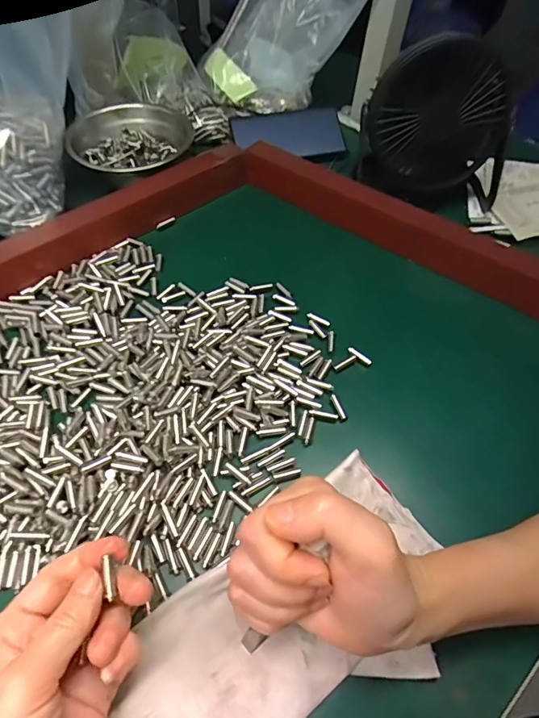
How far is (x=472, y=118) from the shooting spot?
409mm

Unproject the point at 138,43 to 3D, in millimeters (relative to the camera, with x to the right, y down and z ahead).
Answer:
(-143, -344, 491)

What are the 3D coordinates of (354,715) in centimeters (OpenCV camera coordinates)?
(4.3, 18.1, 22.8)

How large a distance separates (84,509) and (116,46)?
0.471 meters

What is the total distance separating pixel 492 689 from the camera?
230 millimetres

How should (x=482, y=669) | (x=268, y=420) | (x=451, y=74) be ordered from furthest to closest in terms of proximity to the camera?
(x=451, y=74), (x=268, y=420), (x=482, y=669)

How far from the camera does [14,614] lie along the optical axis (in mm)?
206

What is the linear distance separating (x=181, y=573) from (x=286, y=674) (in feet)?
0.255

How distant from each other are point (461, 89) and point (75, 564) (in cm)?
45.9

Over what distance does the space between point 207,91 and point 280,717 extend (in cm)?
58.9

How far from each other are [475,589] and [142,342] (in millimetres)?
272

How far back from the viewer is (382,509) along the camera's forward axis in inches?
11.20

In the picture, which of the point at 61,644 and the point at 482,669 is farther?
the point at 482,669

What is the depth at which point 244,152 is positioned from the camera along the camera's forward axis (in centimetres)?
45.7

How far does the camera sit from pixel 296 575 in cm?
18.5

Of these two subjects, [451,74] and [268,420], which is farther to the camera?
[451,74]

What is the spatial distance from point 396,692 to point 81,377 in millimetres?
282

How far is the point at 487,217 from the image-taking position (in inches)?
18.28

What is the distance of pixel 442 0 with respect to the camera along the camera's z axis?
2000 millimetres

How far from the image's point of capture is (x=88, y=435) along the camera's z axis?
0.310 meters

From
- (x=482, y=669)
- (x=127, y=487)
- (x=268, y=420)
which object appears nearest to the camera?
(x=482, y=669)

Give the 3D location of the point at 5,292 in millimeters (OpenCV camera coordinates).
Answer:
(-225, -57, 382)
